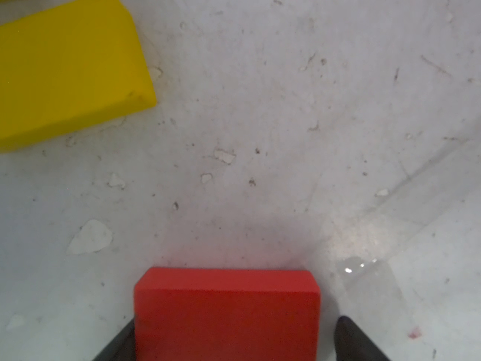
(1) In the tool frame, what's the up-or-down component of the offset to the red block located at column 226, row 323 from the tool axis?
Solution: 0.6 inches up
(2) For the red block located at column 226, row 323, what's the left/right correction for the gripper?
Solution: 0.2 inches left
